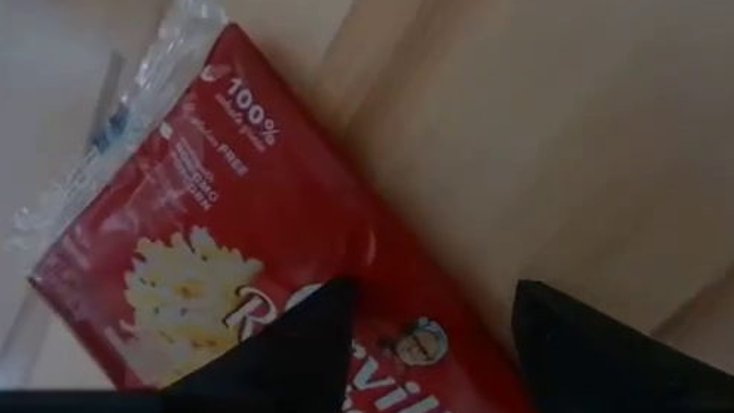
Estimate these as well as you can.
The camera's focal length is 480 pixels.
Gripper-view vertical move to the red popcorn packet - up
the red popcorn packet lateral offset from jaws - 45 mm left
